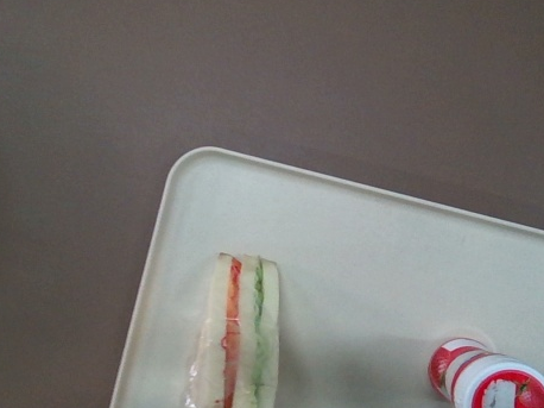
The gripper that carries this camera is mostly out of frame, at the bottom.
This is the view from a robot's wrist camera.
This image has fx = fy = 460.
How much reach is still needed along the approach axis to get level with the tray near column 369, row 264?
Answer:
That'd be 7.6 in.
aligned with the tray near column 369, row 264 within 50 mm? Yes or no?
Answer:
no
